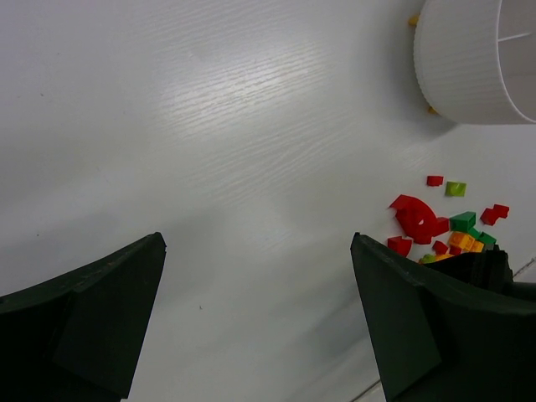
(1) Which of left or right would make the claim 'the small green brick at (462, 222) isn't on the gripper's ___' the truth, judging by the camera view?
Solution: Left.
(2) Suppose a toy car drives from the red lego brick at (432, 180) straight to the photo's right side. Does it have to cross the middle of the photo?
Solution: No.
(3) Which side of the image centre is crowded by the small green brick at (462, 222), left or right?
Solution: Right.
